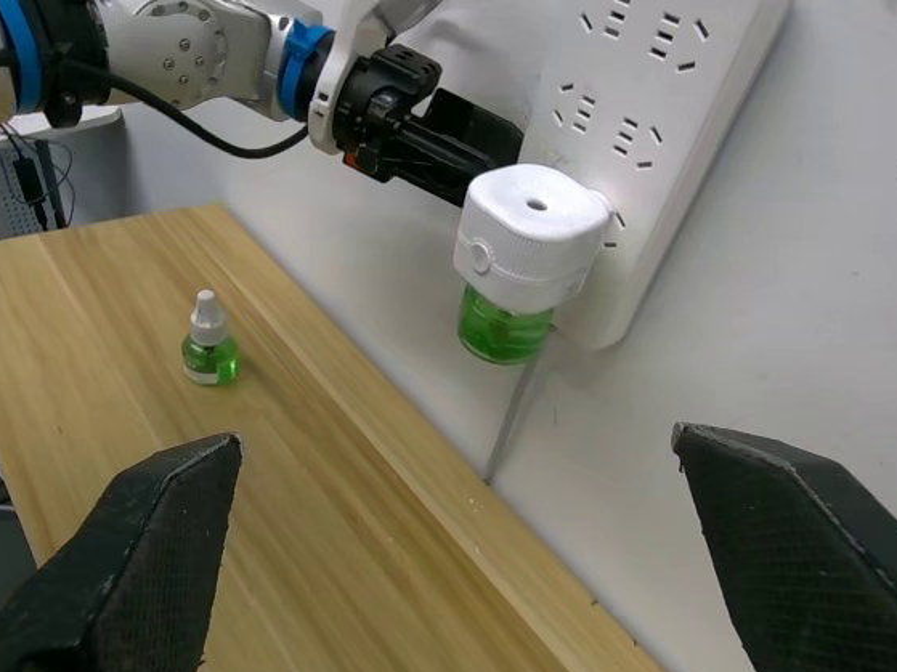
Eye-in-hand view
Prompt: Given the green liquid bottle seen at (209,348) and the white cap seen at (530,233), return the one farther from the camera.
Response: the green liquid bottle

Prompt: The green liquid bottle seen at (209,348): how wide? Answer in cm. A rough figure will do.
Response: 3 centimetres

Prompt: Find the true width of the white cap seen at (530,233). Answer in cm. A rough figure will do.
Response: 6 centimetres

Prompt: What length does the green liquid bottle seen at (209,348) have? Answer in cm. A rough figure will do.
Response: 7 centimetres

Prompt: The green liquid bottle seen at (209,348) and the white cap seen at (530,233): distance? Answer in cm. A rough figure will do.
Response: 31 centimetres

